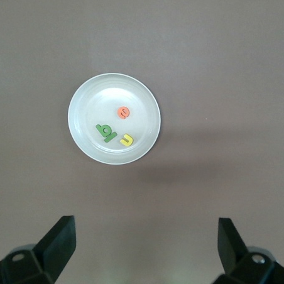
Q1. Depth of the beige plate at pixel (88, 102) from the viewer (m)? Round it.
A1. 0.53 m

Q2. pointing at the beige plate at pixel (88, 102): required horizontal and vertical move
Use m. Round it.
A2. left 0.15 m and up 0.09 m

